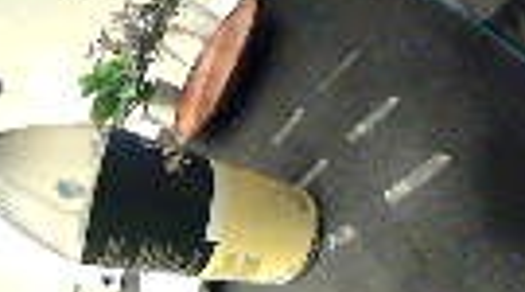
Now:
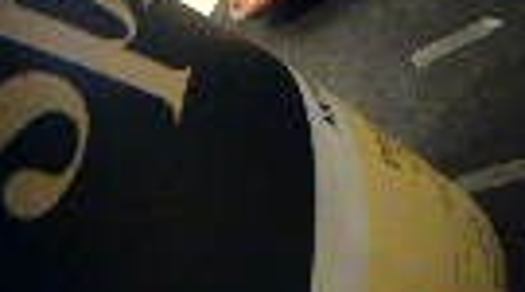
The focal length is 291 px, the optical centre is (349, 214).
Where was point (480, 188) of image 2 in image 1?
[307, 181]
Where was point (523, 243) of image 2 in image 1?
[324, 193]
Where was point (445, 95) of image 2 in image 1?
[290, 149]
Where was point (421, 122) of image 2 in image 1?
[284, 165]
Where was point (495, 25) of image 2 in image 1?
[305, 107]
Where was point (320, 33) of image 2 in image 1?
[236, 137]
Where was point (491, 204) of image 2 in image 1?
[312, 185]
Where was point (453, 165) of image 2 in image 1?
[297, 177]
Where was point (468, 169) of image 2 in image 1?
[302, 176]
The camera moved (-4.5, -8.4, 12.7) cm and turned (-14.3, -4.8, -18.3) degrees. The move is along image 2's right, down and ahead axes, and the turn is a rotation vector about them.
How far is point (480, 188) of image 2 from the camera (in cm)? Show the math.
In image 1: (307, 181)
Lens distortion: too large to triangulate
Depth by eye ≈ 10.5 cm
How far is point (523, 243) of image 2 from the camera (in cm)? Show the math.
In image 1: (324, 193)
Lens distortion: too large to triangulate
Depth by eye ≈ 9.1 cm
